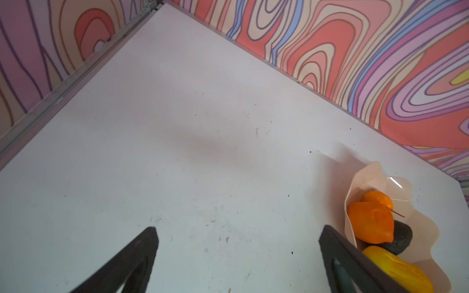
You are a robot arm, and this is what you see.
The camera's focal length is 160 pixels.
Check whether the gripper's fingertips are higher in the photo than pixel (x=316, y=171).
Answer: no
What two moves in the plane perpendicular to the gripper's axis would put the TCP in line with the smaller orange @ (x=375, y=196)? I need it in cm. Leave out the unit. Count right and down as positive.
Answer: [30.8, 16.9]
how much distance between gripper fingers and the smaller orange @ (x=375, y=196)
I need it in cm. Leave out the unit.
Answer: 40.7
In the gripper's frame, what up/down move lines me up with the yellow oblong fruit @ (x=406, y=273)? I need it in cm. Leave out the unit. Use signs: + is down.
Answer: 22.7
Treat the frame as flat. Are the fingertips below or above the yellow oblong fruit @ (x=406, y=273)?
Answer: above
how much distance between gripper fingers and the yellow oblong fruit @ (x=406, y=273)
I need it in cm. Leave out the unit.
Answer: 38.7
